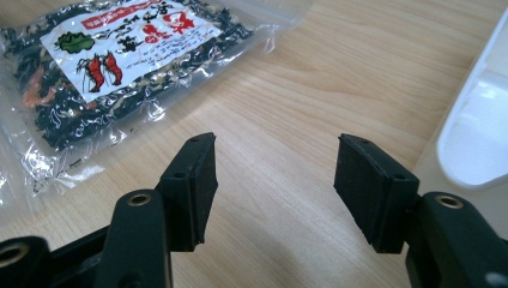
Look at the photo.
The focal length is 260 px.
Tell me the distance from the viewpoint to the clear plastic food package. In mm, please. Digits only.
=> 183
